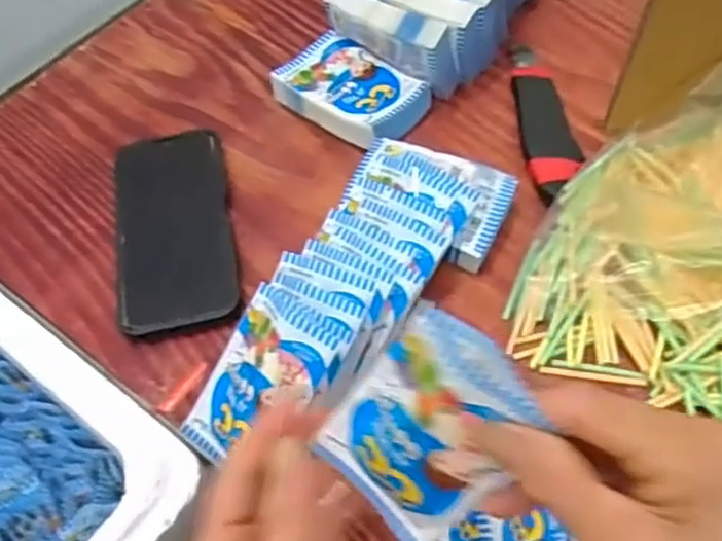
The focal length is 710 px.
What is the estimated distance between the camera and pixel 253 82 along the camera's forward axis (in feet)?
1.92

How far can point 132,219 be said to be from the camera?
0.49 m

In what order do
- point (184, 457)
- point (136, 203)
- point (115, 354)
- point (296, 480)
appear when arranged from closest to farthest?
point (296, 480) → point (184, 457) → point (115, 354) → point (136, 203)

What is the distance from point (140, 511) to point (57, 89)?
1.234 feet

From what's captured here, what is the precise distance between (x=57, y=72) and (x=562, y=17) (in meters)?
0.43

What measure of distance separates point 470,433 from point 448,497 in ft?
0.13

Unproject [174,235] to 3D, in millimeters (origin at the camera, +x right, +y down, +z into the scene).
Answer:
(-128, -24, 486)

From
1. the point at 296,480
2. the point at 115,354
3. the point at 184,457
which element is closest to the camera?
the point at 296,480

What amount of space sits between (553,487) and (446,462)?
0.05 m

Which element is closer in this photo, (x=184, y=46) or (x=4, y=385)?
(x=4, y=385)

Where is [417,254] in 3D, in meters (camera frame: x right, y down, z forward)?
(0.034, -0.010, 0.434)

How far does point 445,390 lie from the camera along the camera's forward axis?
9.76 inches

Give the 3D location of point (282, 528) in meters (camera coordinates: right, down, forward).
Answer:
(-0.031, 0.102, 0.279)

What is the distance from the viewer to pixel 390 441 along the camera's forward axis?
0.28 meters

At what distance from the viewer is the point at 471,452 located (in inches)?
10.23

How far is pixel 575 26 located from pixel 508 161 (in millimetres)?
149

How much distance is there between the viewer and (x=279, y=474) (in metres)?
0.29

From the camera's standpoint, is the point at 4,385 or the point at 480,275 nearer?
the point at 480,275

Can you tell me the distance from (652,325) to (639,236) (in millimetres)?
59

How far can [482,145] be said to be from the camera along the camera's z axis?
53.7 cm

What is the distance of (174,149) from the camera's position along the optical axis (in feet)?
1.74

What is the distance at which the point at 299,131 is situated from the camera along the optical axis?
1.805 feet

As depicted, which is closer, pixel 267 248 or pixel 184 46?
pixel 267 248
